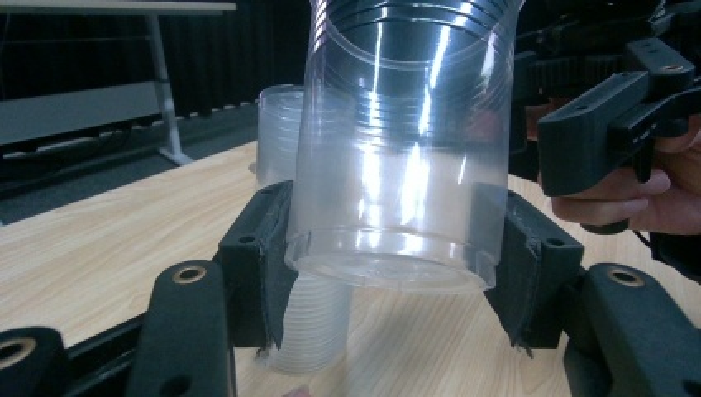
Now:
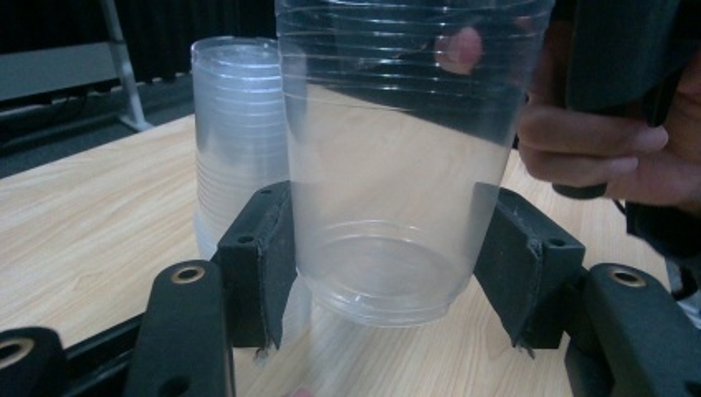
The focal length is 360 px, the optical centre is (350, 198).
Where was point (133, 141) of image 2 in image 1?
[180, 172]
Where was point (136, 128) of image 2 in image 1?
[173, 159]
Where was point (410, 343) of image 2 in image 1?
[444, 373]
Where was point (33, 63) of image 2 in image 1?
[89, 101]
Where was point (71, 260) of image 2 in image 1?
[127, 280]
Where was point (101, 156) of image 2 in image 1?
[152, 185]
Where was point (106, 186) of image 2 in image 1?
[157, 213]
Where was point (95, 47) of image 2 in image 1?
[141, 86]
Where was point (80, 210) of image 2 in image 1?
[134, 235]
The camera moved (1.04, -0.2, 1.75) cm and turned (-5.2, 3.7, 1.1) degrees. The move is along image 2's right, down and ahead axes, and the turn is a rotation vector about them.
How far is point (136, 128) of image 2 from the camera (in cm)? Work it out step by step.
Match in image 1: (173, 159)
Lens distortion: small
With the camera's turn undone = (173, 159) rotated by (5.2, -3.7, -1.1) degrees = (139, 127)
Parallax in x = 139 - 136 = 3 px, too small to triangulate
Estimated depth: about 165.4 cm
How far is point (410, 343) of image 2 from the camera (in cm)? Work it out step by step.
Match in image 1: (444, 373)
Lens distortion: small
With the camera's turn undone = (444, 373) rotated by (5.2, -3.7, -1.1) degrees = (419, 331)
Parallax in y = 331 - 343 = -12 px
Pixels from centre = 331 - 198 = 133 px
Depth = (focal length * move down - pixels from centre * move ahead) / parallax = (360 * (-0.2) - 133 * 1.75) / (-12) = (-72 - 232.75) / (-12) = -304.75 / (-12) = 25.4 cm
